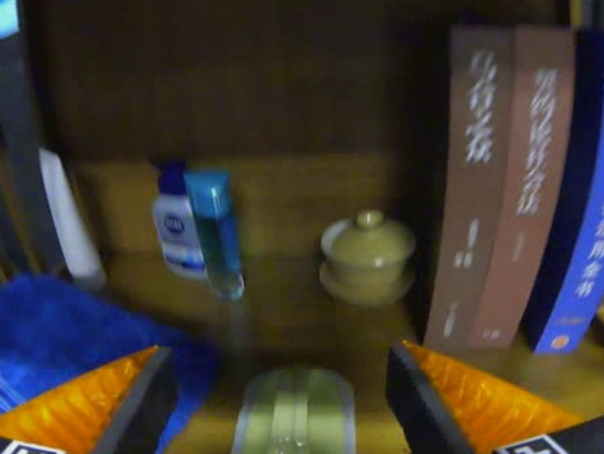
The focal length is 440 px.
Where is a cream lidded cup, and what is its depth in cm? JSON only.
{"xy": [367, 256], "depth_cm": 34.5}
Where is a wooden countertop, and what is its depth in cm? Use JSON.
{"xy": [285, 313], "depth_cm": 37.0}
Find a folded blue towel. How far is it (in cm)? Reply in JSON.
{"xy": [42, 348], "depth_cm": 24.6}
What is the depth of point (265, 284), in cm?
41.3
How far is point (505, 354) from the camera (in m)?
0.287
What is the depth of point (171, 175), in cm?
38.8
